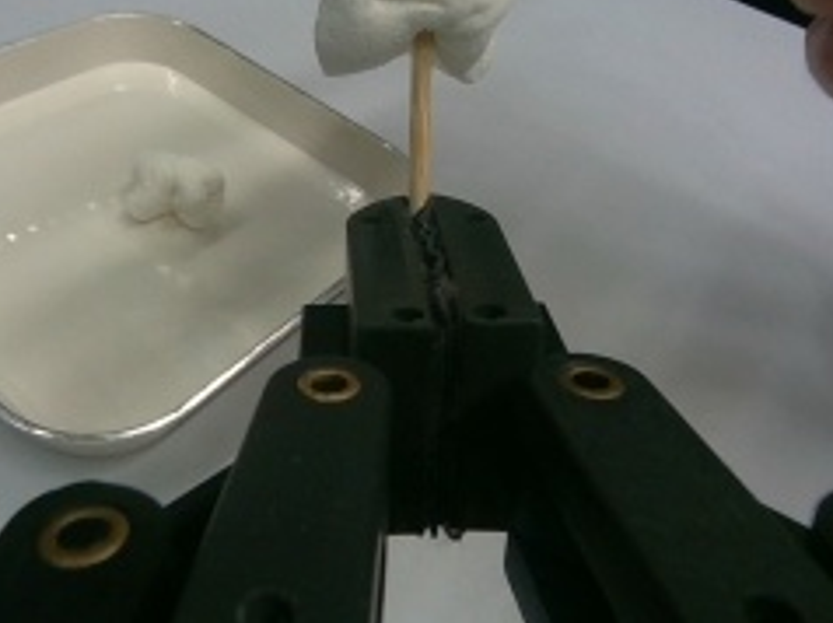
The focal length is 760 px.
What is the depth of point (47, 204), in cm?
23.3
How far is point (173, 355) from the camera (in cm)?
20.1
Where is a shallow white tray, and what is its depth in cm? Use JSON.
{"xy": [99, 316], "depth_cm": 20.6}
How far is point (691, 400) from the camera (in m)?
0.227
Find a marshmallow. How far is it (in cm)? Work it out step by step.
Location: (176, 187)
Endpoints: (132, 184), (222, 196)
Span in pixels = sqrt((222 - 132)^2 + (196 - 184)^2) = 91 px
Physical span ≈ 2.8 cm
Depth = focal length * physical span / span in pixels = 760 * 2.8 / 91 = 23.4 cm
